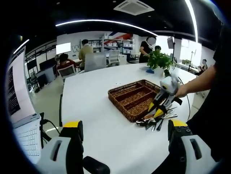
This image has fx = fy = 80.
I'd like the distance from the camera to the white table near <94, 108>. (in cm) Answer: Roughly 39.5 cm from the viewpoint.
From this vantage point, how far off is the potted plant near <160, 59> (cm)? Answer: It's about 76.0 cm away.
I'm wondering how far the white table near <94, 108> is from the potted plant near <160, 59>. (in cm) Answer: Estimated: 83.7 cm.
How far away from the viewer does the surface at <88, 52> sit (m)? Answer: Looks like 2.029 m.
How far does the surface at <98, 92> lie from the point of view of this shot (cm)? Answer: Close to 54.6 cm.
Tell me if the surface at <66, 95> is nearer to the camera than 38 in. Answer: yes
